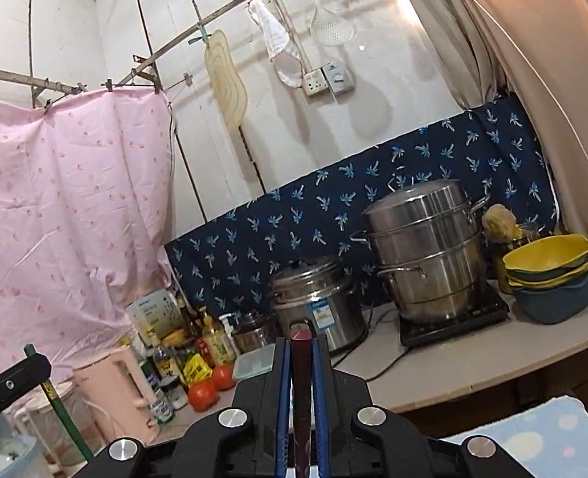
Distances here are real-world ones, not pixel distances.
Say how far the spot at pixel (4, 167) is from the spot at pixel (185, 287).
Roughly 87.3 centimeters.
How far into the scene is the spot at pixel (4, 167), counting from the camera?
76.5 centimeters.
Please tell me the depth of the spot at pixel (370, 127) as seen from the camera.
About 123.9 centimeters.
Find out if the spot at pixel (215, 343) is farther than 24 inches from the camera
yes
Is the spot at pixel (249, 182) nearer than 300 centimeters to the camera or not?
yes
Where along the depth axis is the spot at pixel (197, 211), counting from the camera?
Close to 145.7 centimeters.
